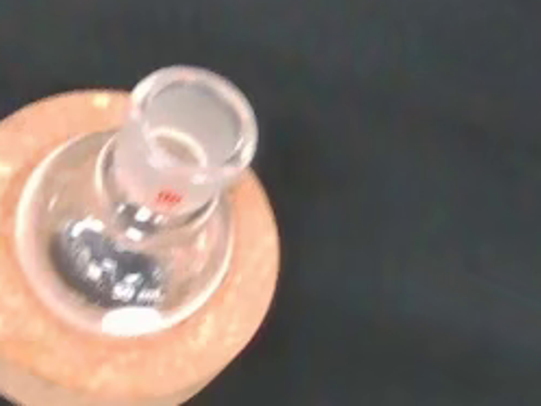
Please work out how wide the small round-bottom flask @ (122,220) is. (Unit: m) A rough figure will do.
0.05 m.
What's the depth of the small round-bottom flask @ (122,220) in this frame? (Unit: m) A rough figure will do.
0.29 m.
